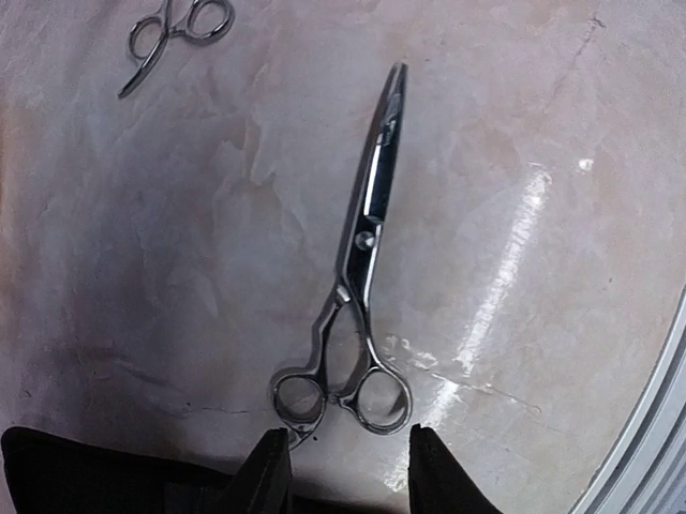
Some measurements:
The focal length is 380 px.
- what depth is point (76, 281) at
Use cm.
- about 15.0 centimetres
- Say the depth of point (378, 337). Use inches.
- about 5.7 inches
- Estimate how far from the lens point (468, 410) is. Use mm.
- about 144 millimetres
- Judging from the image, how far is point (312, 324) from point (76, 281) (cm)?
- about 11.7 centimetres
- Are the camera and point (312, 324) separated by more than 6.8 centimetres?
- yes
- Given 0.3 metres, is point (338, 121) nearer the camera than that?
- yes
